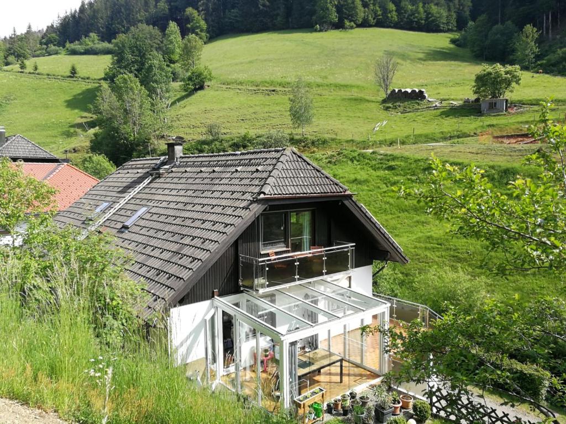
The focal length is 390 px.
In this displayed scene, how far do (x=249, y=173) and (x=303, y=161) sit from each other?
68.3 inches

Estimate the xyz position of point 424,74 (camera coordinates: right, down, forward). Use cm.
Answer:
(2592, -2521, 7212)

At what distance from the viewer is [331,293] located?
10.9m

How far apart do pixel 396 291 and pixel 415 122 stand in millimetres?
34827

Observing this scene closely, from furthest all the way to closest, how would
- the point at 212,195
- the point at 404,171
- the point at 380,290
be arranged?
the point at 404,171 > the point at 380,290 > the point at 212,195

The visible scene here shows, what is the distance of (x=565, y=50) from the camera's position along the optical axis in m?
67.9

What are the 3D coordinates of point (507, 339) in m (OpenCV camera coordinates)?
(2.28, 1.30, 4.00)

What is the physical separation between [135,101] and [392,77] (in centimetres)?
3980

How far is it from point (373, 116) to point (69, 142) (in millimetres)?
41050

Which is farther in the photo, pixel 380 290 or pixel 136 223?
pixel 380 290

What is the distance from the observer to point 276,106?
194 ft

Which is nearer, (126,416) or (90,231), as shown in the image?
(126,416)

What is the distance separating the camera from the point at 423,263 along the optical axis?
1895cm

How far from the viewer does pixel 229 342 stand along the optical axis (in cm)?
981

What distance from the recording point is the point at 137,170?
54.0ft

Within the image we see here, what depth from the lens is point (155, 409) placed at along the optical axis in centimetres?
366

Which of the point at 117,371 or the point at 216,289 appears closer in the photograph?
the point at 117,371

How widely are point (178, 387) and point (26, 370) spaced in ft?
5.05

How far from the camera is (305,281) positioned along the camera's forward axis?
10492mm

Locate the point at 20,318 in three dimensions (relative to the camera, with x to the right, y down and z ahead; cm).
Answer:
(-314, 128, 470)

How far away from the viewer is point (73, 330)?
4113mm

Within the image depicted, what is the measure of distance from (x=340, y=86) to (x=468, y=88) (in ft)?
65.7

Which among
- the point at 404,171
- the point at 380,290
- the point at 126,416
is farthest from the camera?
the point at 404,171
